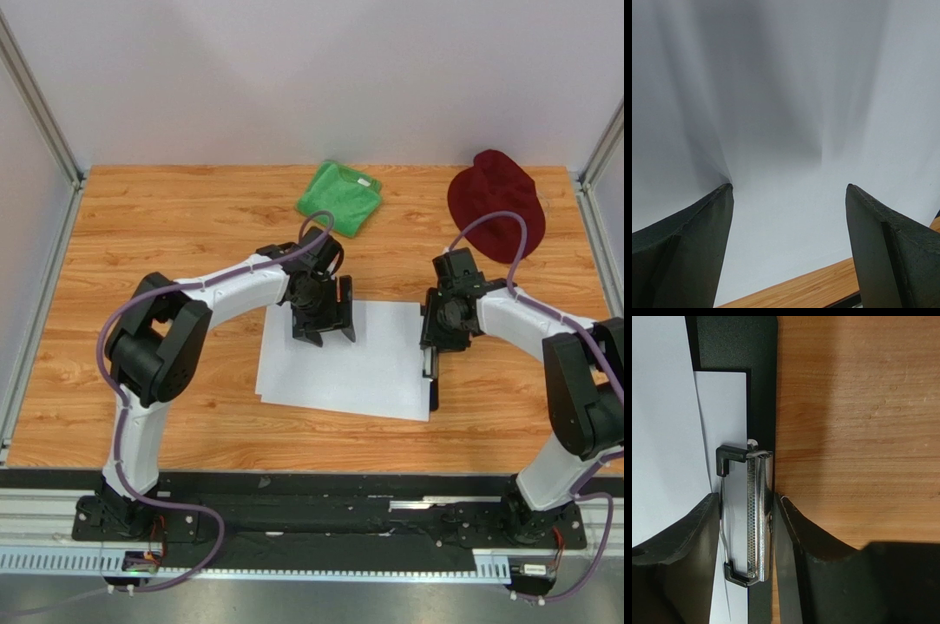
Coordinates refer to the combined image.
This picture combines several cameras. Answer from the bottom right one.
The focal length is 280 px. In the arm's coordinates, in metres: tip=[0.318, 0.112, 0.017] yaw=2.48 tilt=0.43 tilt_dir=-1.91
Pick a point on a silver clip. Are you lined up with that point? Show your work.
Silver clip: at (758, 482)
Spot straight below the gripper: (744, 500)
Error right in the picture ≈ 0.008 m
Error up in the picture ≈ 0.011 m
Picture right, in the arm's axes = (cos(yaw), sin(yaw)) = (cos(2.48), sin(2.48)) = (-0.789, 0.614)
Picture up, in the arm's axes = (-sin(yaw), cos(yaw)) = (-0.614, -0.789)
Move = error right × picture right + error up × picture up = 0.008 × (-0.789, 0.614) + 0.011 × (-0.614, -0.789) = (-0.013, -0.004) m
Target = tip + move = (0.318, 0.112) + (-0.013, -0.004) = (0.305, 0.108) m
Length of the move = √((-0.013)² + (-0.004)²) = 0.014 m
Lined up (within 0.02 m)? 0.014 < 0.02, so yes
